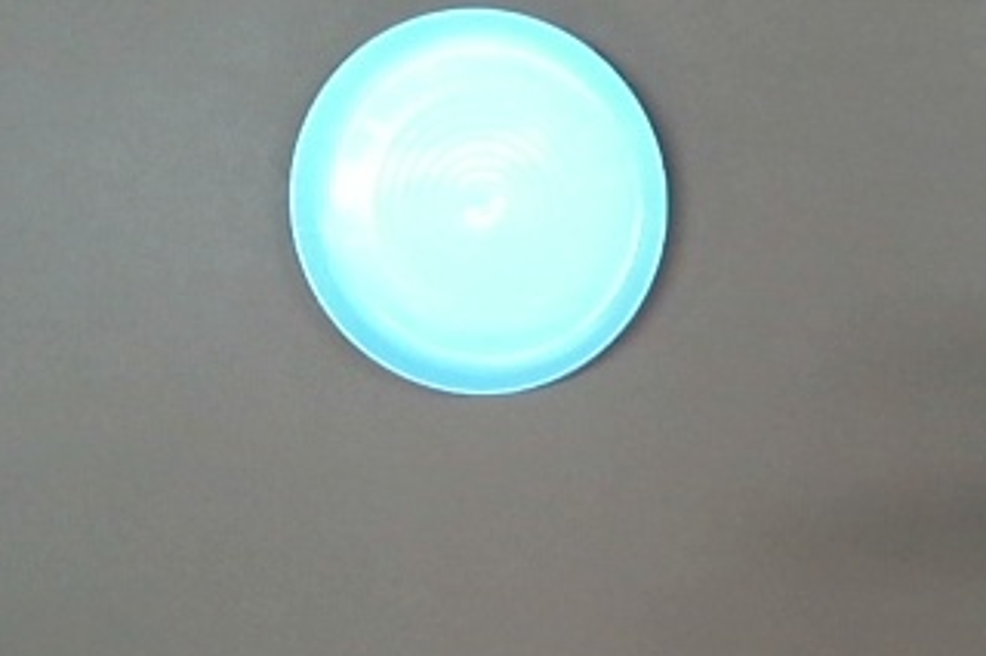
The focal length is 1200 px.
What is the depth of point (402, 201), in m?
0.592
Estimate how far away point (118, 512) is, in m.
0.632
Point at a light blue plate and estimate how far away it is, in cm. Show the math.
Location: (482, 195)
Edge pixels: (477, 10), (477, 392)
Apparent size = 392 − 10 = 382 px
True size ≈ 18.4 cm
Depth = focal length × true size ÷ apparent size = 1200 × 18.4 ÷ 382 = 57.8 cm
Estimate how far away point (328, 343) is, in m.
0.614
